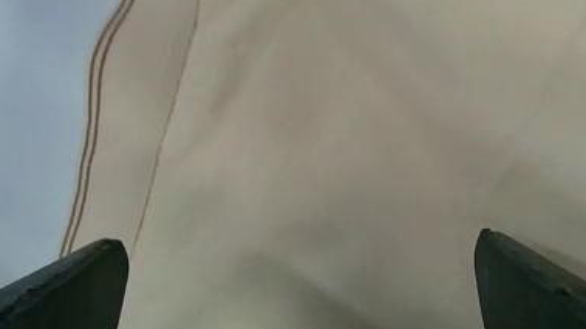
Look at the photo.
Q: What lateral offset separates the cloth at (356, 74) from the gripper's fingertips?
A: right by 1.7 centimeters
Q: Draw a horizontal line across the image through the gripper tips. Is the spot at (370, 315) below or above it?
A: below
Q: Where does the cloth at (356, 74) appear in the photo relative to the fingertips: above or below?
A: above
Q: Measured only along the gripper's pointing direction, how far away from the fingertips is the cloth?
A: 6.4 centimeters
